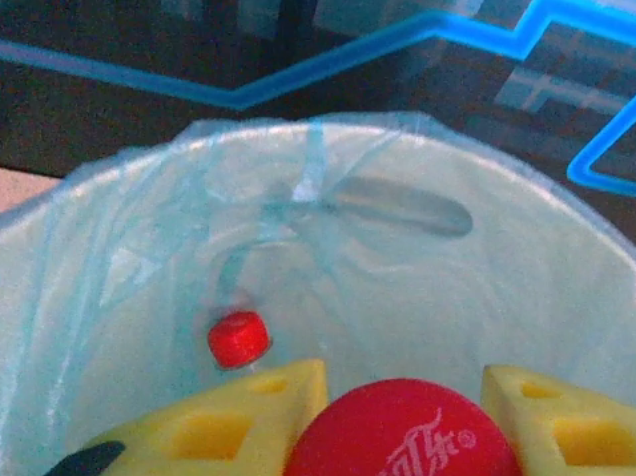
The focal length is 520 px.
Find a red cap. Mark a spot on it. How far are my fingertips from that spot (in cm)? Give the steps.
Where the fingertips would meet: at (402, 391), depth ~ 9.3 cm
Red cap: at (240, 341), depth ~ 26.6 cm
Forward = object depth - fingertip depth = 26.6 - 9.3 = 17.3 cm
Right of the fingertips ~ -8.1 cm
Down from the fingertips ~ 3.8 cm
Straight-line distance = sqrt(forward**2 + right**2 + down**2) = sqrt(17.3**2 + (-8.1)**2 + 3.8**2) = 19.5 cm
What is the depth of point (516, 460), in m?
0.063
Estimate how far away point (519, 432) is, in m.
0.066
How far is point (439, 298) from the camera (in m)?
0.255
